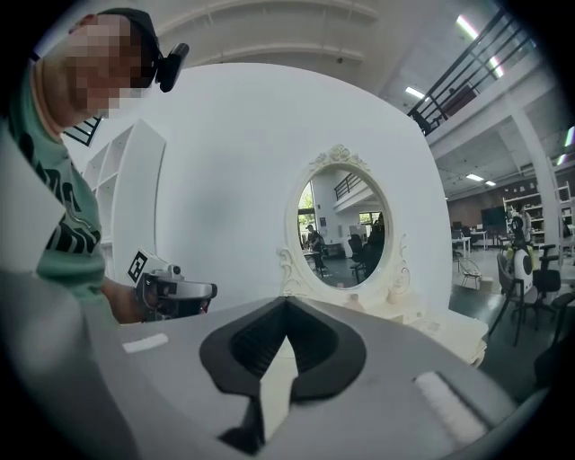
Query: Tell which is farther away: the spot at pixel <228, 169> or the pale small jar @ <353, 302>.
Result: It's the spot at pixel <228, 169>.
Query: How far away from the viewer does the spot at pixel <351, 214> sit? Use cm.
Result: 60.1 cm or so.
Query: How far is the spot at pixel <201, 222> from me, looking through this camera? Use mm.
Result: It's roughly 556 mm from the lens.
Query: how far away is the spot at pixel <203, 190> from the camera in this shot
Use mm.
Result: It's roughly 568 mm from the lens.
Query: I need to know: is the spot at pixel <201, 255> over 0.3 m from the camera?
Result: Yep
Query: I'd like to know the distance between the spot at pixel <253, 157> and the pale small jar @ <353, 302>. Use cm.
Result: About 76.5 cm.
